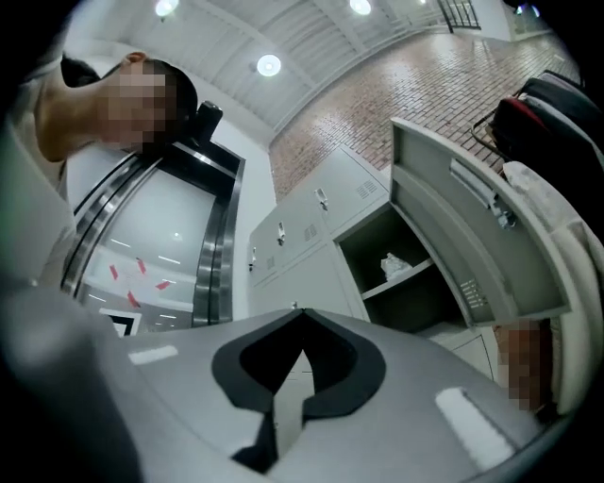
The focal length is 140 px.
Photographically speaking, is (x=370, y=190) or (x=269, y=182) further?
(x=269, y=182)

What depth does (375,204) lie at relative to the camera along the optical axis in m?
0.44

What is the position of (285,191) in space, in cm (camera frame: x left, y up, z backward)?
(22.7, 61.8, -175.0)

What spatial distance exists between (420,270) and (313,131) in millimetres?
2289

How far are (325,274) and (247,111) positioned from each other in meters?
4.37

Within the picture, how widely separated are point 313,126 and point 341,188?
6.710 feet

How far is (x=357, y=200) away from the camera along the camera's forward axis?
496mm

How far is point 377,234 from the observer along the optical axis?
1.696ft

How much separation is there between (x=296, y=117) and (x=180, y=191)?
3118 millimetres

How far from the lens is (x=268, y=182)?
2029mm

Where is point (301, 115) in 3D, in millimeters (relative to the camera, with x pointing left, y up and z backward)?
(40, 2732, -2556)

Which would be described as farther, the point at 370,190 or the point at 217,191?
the point at 217,191

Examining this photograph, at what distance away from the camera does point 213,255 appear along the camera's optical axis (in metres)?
0.98

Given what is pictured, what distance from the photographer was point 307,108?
2.52 meters

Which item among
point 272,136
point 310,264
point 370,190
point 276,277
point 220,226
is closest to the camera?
point 370,190

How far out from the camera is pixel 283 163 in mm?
2135

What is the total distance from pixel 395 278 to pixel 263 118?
14.638 ft

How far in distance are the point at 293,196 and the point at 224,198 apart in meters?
0.99

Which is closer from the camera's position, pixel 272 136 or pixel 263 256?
pixel 263 256

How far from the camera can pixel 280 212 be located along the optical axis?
837mm

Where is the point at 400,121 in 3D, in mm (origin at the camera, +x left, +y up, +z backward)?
(-188, 229, -195)

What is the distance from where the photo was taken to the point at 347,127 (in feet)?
4.33

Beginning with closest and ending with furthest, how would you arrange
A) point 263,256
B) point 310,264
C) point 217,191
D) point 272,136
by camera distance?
point 310,264 → point 263,256 → point 217,191 → point 272,136
